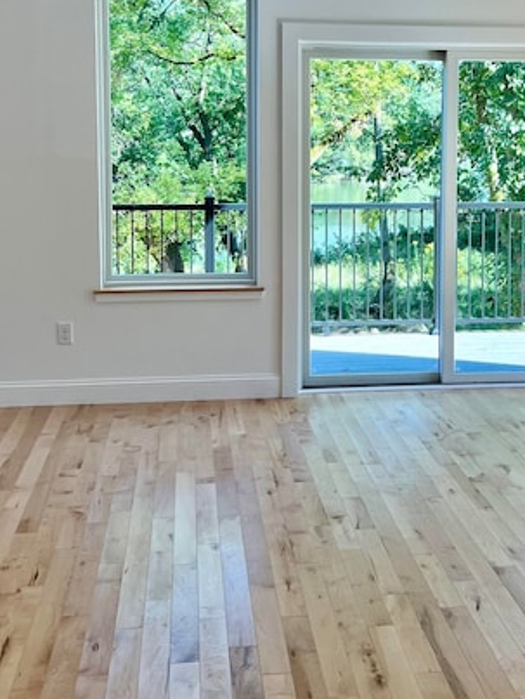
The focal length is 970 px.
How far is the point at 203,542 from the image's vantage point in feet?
11.7

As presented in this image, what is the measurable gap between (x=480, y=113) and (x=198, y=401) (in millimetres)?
2215

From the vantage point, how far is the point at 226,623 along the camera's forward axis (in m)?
2.99

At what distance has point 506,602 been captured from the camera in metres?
3.03

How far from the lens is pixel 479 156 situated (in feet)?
17.3

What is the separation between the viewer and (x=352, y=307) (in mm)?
5475

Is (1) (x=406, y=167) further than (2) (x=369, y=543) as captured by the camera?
Yes

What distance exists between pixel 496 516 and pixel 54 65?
10.3ft

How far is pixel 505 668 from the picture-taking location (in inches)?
105

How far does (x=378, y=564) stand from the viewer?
3.34 metres

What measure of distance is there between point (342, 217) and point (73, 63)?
164 centimetres

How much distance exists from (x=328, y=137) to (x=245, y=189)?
54cm

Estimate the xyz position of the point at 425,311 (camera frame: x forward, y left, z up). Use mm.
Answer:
(5495, -928, 218)

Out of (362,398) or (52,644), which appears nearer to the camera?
(52,644)

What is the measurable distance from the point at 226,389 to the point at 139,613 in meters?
2.38

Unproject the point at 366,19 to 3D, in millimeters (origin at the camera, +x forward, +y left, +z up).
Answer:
(4998, -549, 1756)

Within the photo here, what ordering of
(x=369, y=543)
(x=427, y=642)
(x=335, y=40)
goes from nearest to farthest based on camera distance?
(x=427, y=642) < (x=369, y=543) < (x=335, y=40)

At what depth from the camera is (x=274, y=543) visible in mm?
3524

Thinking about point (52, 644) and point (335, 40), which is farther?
point (335, 40)

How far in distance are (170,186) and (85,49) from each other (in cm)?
84

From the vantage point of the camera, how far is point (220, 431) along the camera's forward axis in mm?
4827

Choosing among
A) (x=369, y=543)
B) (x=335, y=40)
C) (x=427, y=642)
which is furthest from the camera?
(x=335, y=40)

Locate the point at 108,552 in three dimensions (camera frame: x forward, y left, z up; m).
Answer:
(3.52, 0.52, -0.68)
